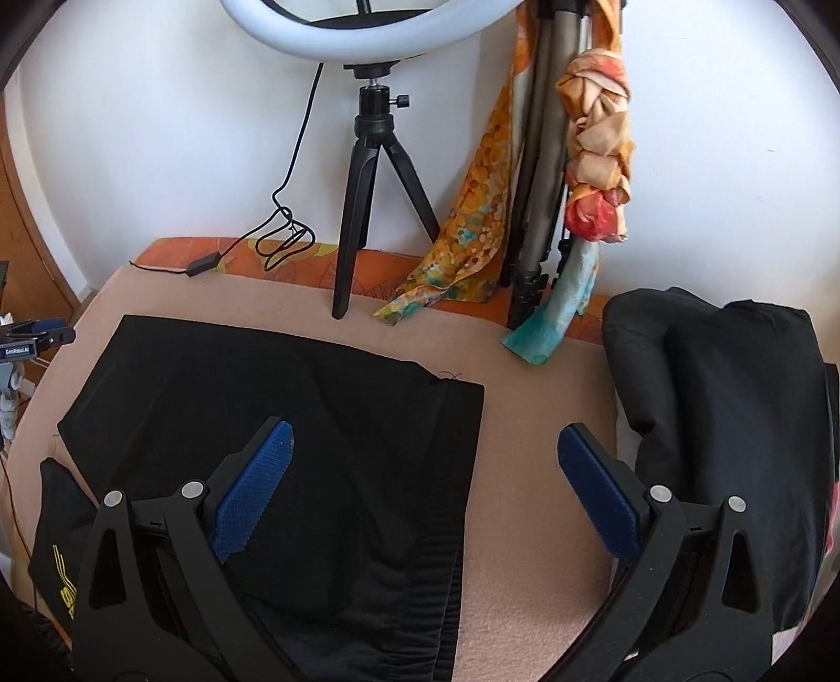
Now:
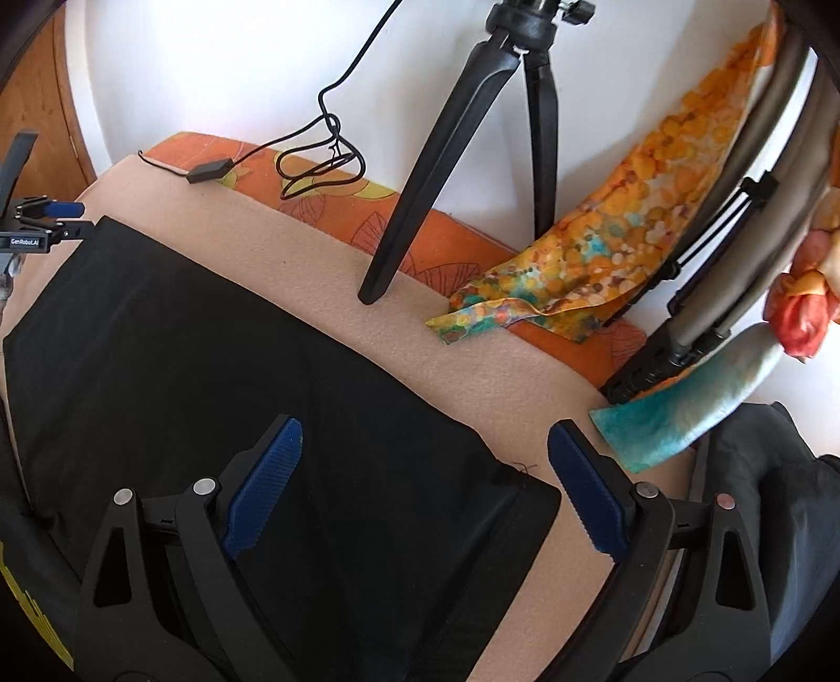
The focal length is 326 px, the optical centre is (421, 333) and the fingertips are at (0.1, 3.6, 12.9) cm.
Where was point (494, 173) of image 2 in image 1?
[398, 214]
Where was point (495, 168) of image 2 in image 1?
[397, 211]
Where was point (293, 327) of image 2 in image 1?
[297, 341]
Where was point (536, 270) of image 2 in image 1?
[435, 264]
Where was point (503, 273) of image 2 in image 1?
[416, 274]
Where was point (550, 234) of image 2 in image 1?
[439, 240]
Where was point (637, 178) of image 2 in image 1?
[477, 183]
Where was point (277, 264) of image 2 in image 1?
[275, 312]
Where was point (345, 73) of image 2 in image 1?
[286, 178]
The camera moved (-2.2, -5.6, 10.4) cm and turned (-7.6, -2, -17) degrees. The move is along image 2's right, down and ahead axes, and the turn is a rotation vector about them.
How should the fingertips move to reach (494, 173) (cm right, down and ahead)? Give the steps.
In image 1: (398, 214)
Lens distortion: too large to triangulate
Depth by eye ≈ 20.5 cm
Right of the camera ≈ 5.2 cm
Down from the camera ≈ -11.2 cm
From the fingertips = (right, down, depth) − fingertips = (5.2, -11.2, 20.5) − (0.1, 3.6, 12.9) = (5.1, -14.8, 7.6) cm
Between the fingers? no
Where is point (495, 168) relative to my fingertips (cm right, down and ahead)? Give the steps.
In image 1: (397, 211)
Lens distortion: too large to triangulate
Depth by eye ≈ 20.1 cm
Right of the camera ≈ 5.2 cm
Down from the camera ≈ -11.5 cm
From the fingertips = (right, down, depth) − fingertips = (5.2, -11.5, 20.1) − (0.1, 3.6, 12.9) = (5.1, -15.1, 7.2) cm
Between the fingers? no
